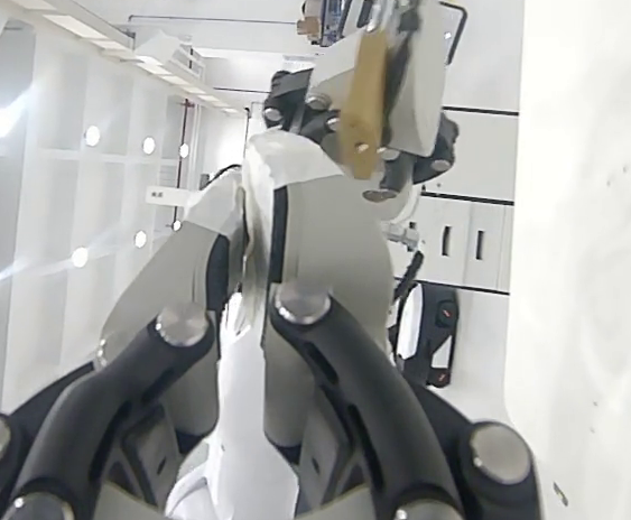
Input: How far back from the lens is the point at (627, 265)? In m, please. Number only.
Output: 0.415
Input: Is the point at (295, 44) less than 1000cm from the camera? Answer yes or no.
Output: Yes.
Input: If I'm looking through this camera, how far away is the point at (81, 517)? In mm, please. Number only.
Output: 73
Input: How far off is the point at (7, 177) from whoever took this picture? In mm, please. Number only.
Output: 4819
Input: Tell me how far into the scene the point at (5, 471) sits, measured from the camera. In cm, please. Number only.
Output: 8.0
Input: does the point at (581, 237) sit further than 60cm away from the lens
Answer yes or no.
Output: No.
